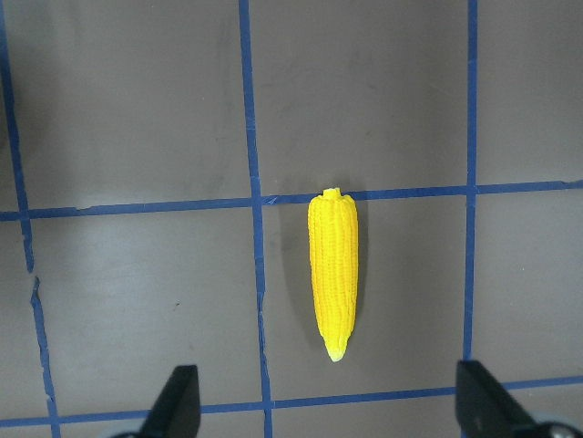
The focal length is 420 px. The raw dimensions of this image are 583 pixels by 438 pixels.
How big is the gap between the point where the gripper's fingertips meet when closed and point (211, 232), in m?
0.317

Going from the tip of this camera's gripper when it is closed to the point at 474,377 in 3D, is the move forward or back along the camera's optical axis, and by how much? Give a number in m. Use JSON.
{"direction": "back", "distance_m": 0.029}

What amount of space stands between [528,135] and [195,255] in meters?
0.386

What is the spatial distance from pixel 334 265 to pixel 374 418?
0.215 metres

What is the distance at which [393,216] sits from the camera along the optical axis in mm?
466

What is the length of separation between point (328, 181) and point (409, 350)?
0.221 m

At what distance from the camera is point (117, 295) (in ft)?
1.521

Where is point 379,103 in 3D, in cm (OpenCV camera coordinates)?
(9.1, -12.3, 44.5)

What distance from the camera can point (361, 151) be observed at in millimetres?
452

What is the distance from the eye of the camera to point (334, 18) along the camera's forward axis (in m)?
0.429

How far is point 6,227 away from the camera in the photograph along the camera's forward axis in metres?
0.446

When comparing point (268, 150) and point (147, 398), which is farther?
point (147, 398)

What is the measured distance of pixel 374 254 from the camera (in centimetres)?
47.2

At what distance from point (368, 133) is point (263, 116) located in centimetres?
11.2

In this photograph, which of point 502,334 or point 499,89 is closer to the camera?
point 499,89

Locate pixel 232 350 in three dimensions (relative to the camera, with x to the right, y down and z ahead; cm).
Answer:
(-6.8, 14.8, 48.1)

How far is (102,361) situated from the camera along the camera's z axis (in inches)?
18.71

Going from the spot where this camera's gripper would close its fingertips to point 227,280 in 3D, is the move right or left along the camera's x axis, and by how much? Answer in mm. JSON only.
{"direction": "left", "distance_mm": 84}

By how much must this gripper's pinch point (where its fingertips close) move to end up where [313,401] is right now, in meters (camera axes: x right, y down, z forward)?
(0.013, 0.156, 0.337)

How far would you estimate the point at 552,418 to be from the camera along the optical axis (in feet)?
1.703

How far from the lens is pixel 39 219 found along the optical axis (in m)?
0.446

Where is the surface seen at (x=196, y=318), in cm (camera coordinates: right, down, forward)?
(-10.8, 11.0, 47.2)

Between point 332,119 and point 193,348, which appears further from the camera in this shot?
point 193,348

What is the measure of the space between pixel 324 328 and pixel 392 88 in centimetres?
26.3

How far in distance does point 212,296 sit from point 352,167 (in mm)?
208
